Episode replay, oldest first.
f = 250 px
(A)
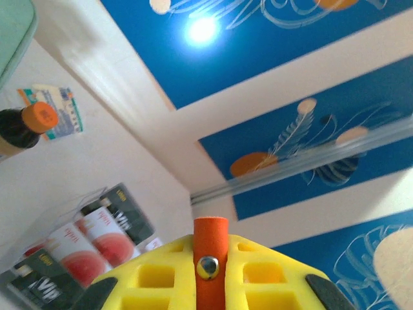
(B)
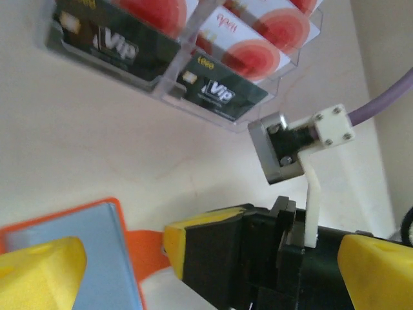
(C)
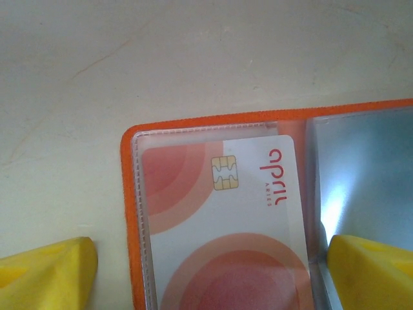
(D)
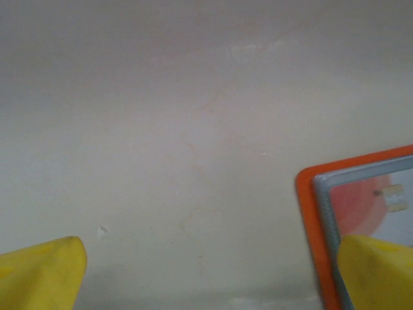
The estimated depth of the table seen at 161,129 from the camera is 13.0 cm.
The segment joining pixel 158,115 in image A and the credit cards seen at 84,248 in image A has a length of 39.6 cm.
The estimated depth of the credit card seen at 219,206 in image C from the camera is 9.5 cm.
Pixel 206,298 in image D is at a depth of 12.2 cm.
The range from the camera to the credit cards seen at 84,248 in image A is 28.6 cm.
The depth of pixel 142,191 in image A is 58.4 cm.
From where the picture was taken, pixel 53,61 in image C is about 9.7 cm away.
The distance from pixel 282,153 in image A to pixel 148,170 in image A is 43.9 cm.
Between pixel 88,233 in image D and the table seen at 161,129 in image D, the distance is 6.4 cm.
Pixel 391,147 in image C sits 10.3 cm from the camera.
